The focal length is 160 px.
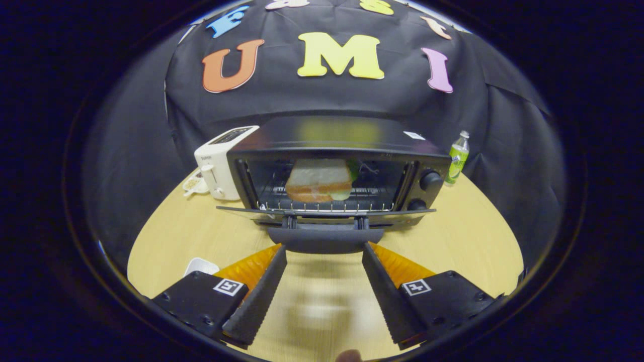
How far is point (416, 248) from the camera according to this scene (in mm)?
247

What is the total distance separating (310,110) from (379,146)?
455 mm

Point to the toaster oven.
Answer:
(337, 171)

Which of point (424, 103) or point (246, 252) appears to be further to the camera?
point (424, 103)

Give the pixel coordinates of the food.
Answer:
(318, 180)

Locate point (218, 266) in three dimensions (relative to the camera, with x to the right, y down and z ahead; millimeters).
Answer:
(-195, 172, 203)

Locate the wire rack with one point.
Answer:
(327, 205)

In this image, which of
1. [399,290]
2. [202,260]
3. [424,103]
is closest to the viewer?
[399,290]

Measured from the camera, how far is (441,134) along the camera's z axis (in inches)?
24.64

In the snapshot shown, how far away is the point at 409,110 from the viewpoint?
56.0 cm

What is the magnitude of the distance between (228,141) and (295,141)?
0.225 meters

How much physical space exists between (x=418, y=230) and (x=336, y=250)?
0.744 feet

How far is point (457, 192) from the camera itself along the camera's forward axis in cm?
37.9

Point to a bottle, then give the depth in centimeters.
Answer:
(458,157), 34.5 centimeters

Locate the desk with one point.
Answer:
[453,241]

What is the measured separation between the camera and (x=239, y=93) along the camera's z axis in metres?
0.470

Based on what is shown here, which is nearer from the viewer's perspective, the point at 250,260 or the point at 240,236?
the point at 250,260

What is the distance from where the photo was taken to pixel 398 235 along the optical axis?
279mm

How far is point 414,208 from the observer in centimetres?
23.3

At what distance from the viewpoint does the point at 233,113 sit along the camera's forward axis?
1.676ft

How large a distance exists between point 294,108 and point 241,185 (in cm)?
46.3

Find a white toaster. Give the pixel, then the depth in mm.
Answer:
[219,161], 279 mm

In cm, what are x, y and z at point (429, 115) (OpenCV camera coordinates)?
(47.7, -36.3, 57.1)
